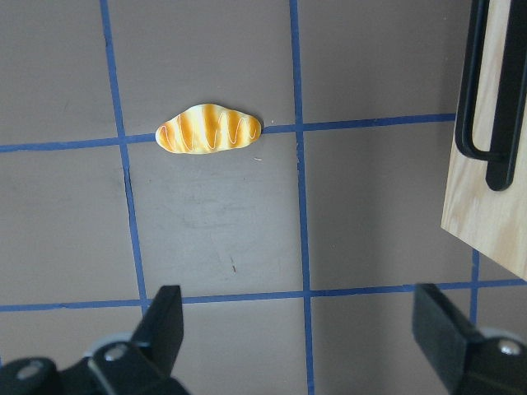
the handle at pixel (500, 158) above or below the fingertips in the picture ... above
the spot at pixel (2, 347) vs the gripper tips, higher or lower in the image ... lower
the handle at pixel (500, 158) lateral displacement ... 0.149m right
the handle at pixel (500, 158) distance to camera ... 0.273m
